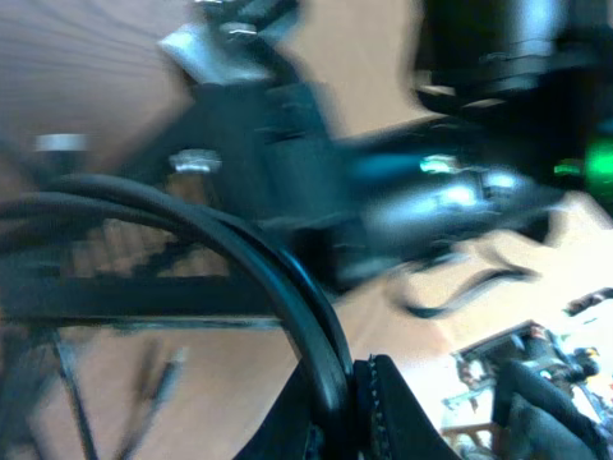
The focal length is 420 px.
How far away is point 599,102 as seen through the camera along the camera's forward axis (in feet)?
0.439

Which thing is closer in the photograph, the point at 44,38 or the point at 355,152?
the point at 355,152

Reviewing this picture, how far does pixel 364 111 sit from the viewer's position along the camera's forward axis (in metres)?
0.789

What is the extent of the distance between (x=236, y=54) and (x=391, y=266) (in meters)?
0.106

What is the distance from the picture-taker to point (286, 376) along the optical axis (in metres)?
0.431

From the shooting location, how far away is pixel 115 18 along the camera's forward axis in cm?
50.8

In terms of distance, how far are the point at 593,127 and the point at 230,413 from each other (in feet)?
1.097

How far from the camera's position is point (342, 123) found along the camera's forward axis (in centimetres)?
81.1

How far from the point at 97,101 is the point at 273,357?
0.997ft

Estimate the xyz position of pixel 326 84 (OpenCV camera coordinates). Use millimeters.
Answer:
(40, -279, 800)

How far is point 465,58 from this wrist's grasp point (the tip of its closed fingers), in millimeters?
118

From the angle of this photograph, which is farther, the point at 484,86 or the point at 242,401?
the point at 242,401

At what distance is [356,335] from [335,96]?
0.460 meters

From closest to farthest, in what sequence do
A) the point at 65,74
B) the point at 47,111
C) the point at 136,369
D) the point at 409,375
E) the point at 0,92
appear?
the point at 136,369 → the point at 0,92 → the point at 47,111 → the point at 65,74 → the point at 409,375

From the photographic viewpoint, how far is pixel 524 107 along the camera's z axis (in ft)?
0.501

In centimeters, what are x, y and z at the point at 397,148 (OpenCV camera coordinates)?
(3.3, -2.9, 14.7)

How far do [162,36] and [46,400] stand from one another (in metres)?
0.480

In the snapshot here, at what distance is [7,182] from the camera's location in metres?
0.310

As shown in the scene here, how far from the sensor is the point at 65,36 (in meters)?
0.428

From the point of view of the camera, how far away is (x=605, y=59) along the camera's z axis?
0.131 m

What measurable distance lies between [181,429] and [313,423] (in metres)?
0.292

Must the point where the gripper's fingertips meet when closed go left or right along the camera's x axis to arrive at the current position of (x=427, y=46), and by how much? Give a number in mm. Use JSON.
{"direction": "right", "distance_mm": 37}

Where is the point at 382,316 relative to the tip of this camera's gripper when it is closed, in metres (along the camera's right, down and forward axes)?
(0.119, 0.110, 0.590)

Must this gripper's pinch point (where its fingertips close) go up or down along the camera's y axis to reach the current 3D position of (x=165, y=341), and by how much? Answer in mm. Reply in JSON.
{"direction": "down", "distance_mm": 55}

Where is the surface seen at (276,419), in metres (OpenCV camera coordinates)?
(-0.004, 0.029, 0.064)

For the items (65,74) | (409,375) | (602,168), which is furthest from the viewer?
(409,375)

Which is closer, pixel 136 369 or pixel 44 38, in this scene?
pixel 136 369
